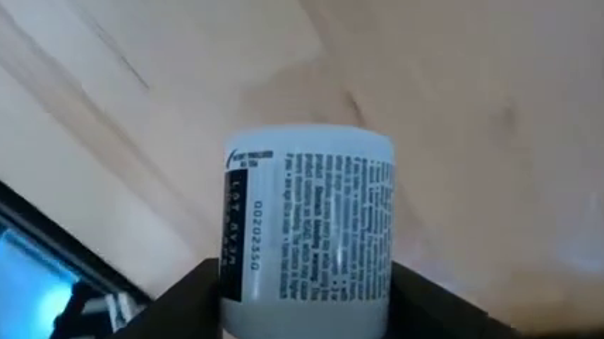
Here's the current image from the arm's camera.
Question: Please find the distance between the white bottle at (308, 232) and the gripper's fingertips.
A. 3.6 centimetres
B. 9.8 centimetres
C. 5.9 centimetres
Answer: A. 3.6 centimetres

